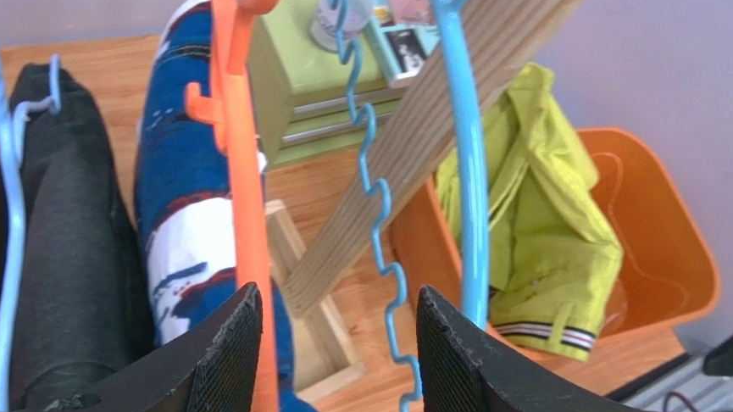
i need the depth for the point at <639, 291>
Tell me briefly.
82.2 centimetres.
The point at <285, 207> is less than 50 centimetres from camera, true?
No
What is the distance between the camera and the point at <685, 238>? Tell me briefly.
Roughly 75.9 centimetres.
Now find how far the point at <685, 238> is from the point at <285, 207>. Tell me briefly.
54.3 centimetres
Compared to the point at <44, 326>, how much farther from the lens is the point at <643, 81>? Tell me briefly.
Around 64.9 centimetres deeper.
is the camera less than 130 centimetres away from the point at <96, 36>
Yes
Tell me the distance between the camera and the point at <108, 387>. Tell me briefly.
Approximately 7.9 centimetres.
